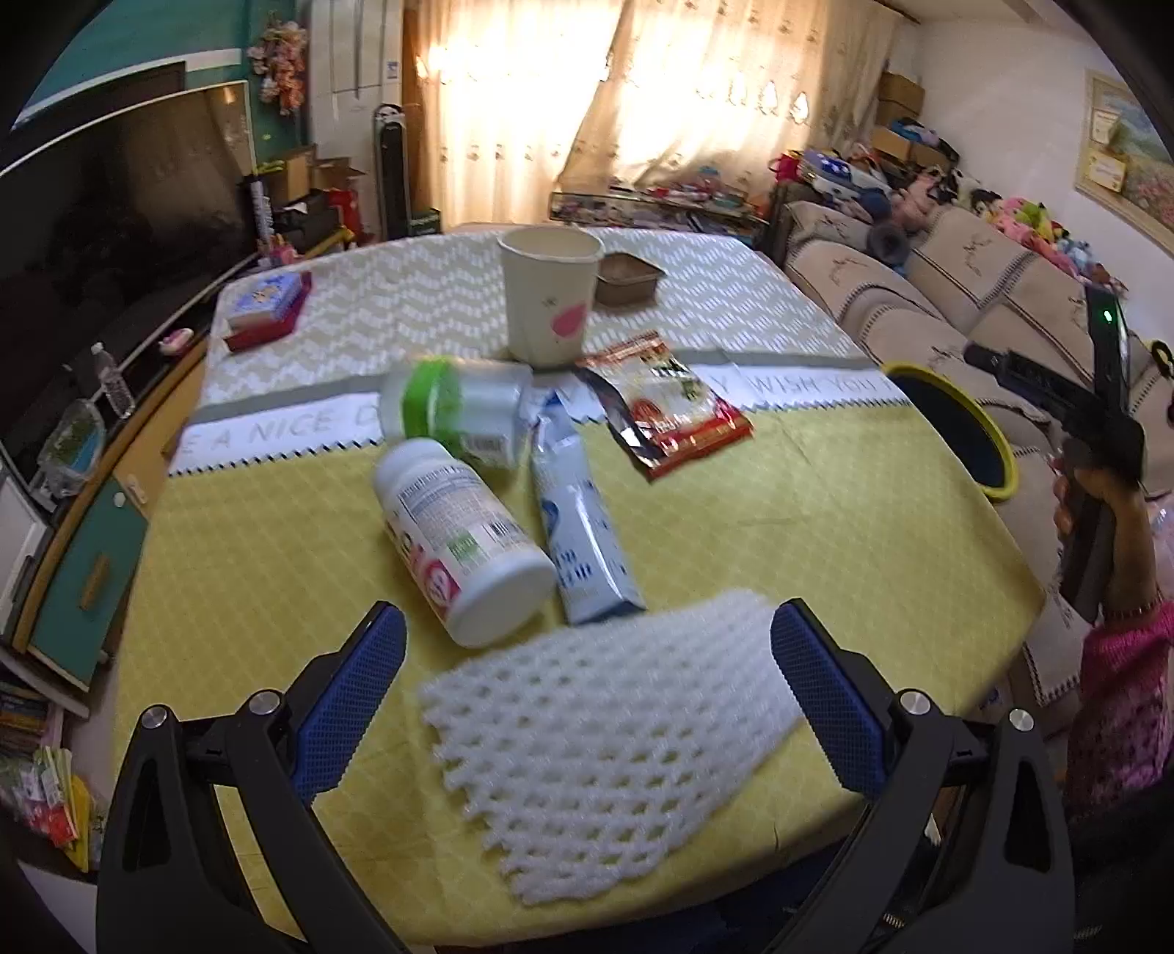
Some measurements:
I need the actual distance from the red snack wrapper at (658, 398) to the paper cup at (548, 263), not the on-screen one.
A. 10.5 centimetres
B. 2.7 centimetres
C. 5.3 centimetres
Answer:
A.
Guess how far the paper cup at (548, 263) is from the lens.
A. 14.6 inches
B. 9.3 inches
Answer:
B.
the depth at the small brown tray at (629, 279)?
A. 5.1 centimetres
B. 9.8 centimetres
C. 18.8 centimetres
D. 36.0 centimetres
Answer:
D.
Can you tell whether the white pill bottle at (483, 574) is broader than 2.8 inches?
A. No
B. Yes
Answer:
A.
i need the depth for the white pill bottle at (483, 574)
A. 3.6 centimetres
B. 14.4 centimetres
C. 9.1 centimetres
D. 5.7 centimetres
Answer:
B.
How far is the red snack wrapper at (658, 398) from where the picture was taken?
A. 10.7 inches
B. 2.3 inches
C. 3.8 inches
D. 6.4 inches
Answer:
A.
